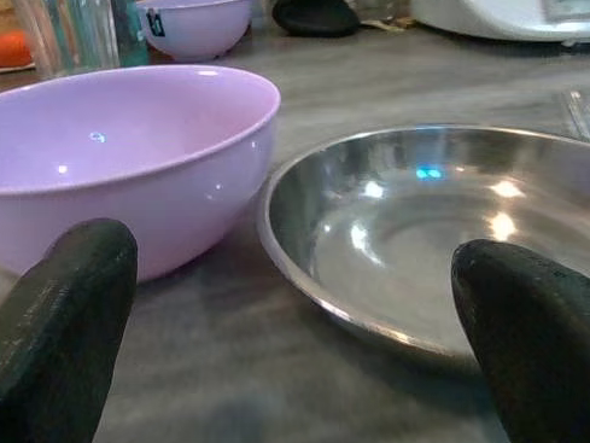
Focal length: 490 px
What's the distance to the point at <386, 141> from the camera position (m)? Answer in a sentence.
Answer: Along the camera's viewing axis, the point at <386, 141> is 0.238 m out.
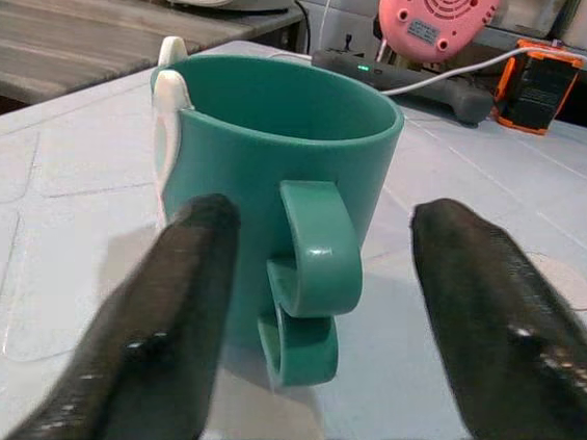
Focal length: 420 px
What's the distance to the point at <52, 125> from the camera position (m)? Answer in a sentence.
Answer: Along the camera's viewing axis, the point at <52, 125> is 0.317 m out.
